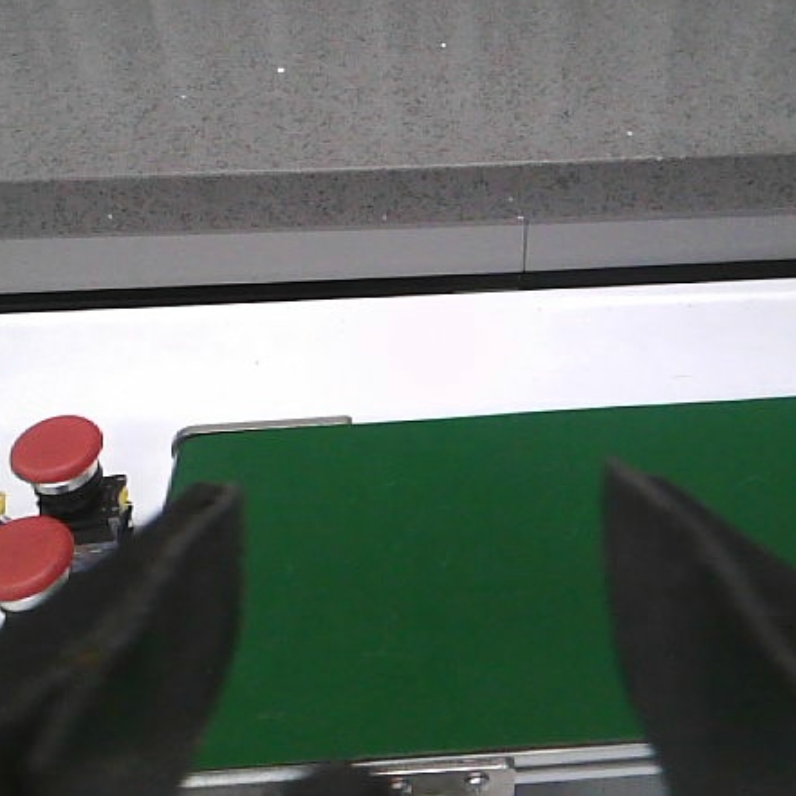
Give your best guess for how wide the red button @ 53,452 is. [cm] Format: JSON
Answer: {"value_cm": 3.7}
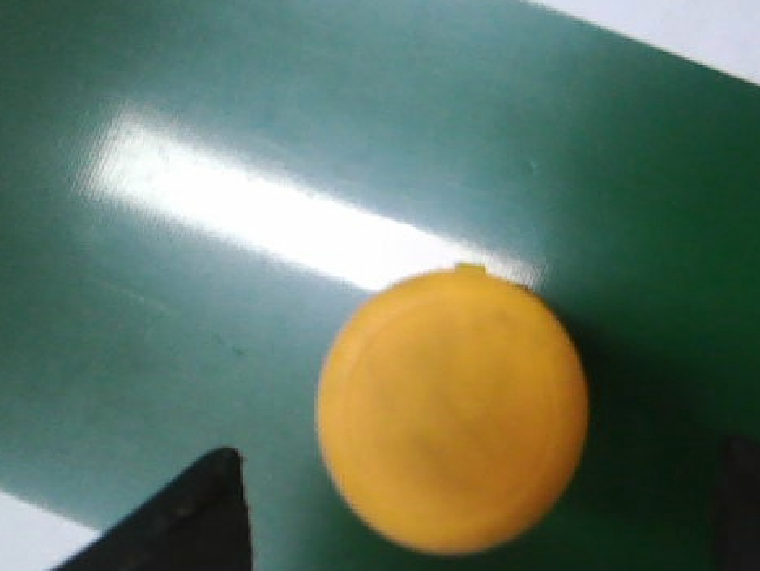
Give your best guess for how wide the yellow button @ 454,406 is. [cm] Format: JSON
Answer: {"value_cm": 4.5}
